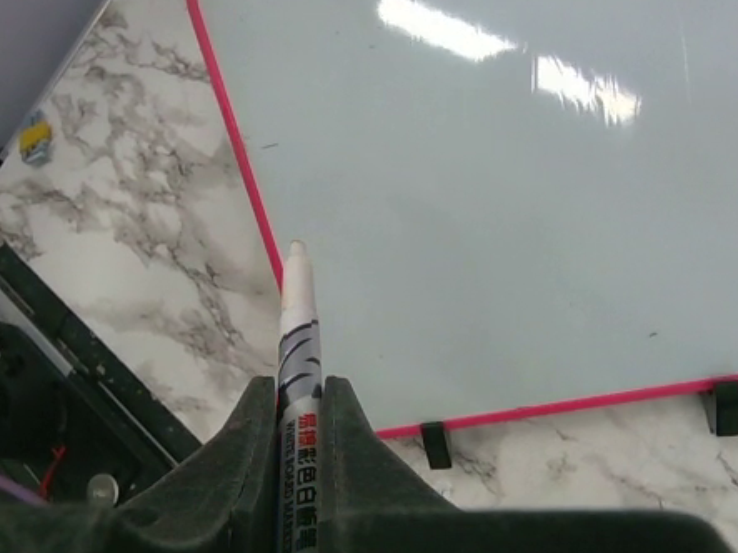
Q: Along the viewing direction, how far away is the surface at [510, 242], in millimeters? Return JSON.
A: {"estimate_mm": 339}
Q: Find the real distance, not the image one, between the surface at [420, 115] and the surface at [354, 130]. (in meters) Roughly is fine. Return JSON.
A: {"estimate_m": 0.04}
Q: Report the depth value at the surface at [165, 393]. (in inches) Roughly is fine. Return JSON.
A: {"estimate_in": 19}
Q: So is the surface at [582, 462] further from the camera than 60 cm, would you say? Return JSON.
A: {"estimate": false}
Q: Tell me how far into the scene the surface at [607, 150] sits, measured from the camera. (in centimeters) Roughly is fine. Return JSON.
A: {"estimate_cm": 32}
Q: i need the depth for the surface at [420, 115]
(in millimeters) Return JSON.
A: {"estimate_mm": 333}
